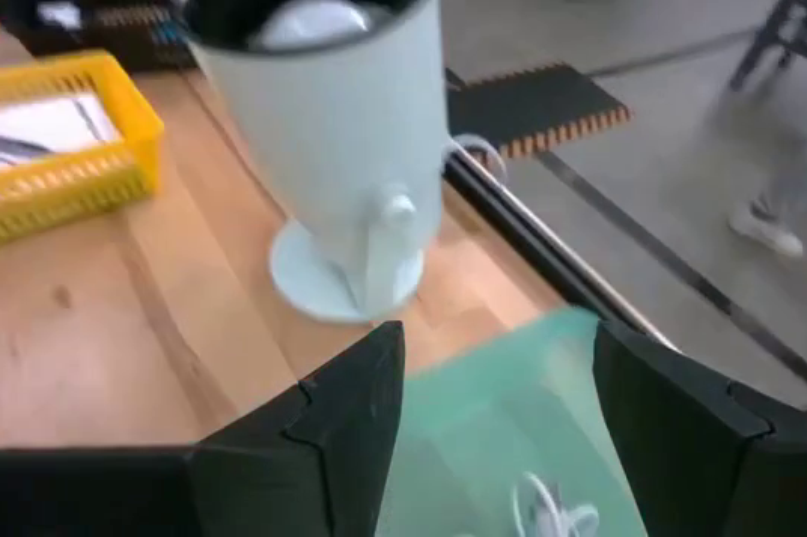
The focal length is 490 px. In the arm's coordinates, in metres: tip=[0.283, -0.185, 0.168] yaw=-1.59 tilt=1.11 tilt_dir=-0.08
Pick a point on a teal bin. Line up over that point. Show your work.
Teal bin: pixel (496, 388)
Going straight down, the gripper lands: below the picture
Error right in the picture ≈ 0.031 m
Error up in the picture ≈ 0.087 m
Picture right, in the arm's axes = (cos(yaw), sin(yaw)) = (cos(-1.59), sin(-1.59)) = (-0.019, -1.000)
Picture up, in the arm's axes = (-sin(yaw), cos(yaw)) = (1.000, -0.019)
Move = error right · picture right + error up · picture up = 0.031 · (-0.019, -1.000) + 0.087 · (1.000, -0.019) = (0.086, -0.033) m
Target = tip + move = (0.283, -0.185) + (0.086, -0.033) = (0.369, -0.218) m
Distance to move = √(0.086² + (-0.033)²) = 0.092 m
Lined up before moving (within 0.02 m)? 0.092 ≥ 0.02, so no
